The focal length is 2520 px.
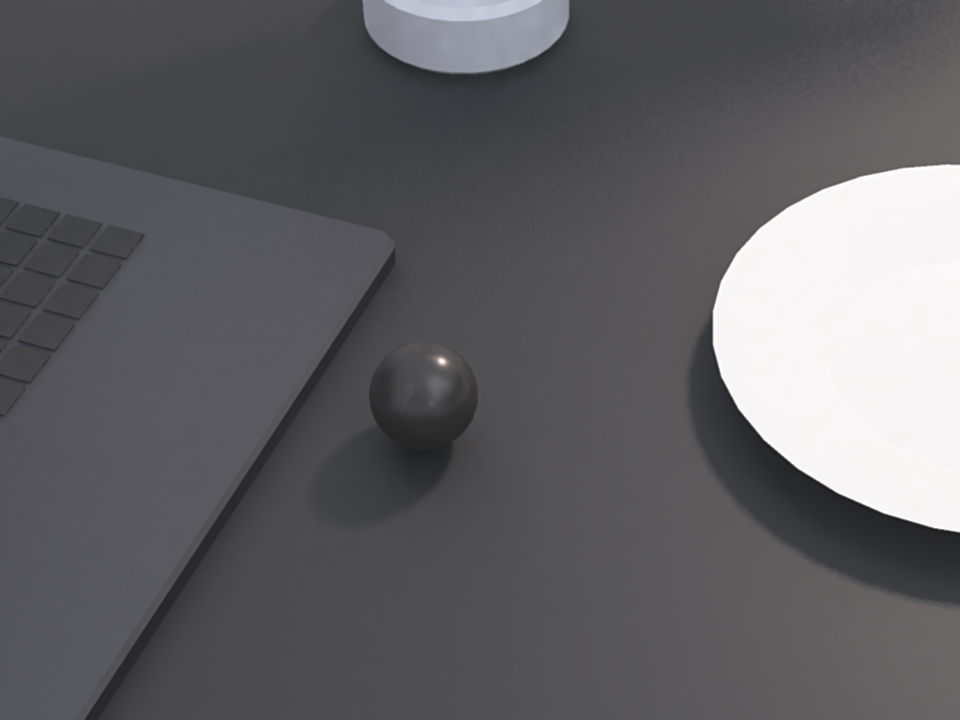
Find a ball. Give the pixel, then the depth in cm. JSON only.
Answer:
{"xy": [423, 395], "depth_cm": 89.8}

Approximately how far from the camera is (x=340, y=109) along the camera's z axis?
1079 mm

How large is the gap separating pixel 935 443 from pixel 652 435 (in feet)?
0.337

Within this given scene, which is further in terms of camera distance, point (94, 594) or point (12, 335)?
point (12, 335)

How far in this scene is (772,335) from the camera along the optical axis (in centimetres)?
95.0

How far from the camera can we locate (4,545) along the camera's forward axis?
87.7 centimetres

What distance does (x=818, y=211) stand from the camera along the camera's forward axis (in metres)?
0.997

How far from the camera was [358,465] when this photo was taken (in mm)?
920

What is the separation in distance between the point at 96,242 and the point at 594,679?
0.944 feet

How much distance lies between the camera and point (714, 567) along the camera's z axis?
88.0 cm

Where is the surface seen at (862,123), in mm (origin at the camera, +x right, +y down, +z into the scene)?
(162, -100, 1065)

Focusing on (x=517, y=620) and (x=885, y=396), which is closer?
(x=517, y=620)

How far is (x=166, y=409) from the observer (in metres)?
0.926

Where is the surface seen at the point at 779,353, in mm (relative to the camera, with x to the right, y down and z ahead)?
(112, -2, 944)

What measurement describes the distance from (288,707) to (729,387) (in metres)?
0.205

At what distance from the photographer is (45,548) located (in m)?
0.876

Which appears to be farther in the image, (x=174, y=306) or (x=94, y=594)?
(x=174, y=306)

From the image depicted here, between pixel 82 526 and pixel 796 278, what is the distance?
0.291 m
